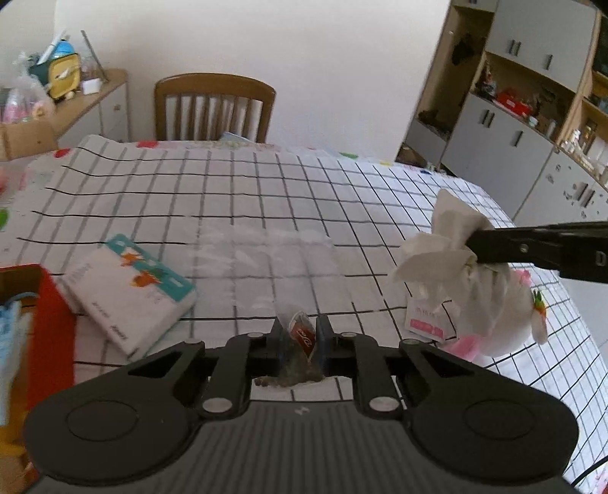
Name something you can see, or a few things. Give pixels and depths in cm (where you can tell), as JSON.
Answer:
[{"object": "checked tablecloth", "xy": [265, 197], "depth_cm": 37.6}, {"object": "tea bag", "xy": [301, 343]}]

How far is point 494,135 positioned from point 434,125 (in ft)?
2.635

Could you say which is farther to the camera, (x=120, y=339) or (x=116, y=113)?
(x=116, y=113)

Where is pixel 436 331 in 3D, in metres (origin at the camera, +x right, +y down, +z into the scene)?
(0.138, 0.080, 0.261)

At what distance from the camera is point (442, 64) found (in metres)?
2.279

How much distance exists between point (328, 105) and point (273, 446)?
1250mm

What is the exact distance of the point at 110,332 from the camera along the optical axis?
0.573ft

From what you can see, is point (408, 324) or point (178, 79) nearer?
point (408, 324)

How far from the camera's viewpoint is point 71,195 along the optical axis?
29.3 cm

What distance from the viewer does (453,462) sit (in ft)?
0.123

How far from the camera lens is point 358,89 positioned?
1071 mm

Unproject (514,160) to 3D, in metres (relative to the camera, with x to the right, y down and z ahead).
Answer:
(1.624, -0.712, 1.645)

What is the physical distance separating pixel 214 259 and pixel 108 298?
11.6 cm

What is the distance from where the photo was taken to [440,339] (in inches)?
10.14

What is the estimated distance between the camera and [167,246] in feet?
0.909

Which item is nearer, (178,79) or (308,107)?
(178,79)

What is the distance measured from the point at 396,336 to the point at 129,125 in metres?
1.184

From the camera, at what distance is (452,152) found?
226.5 centimetres
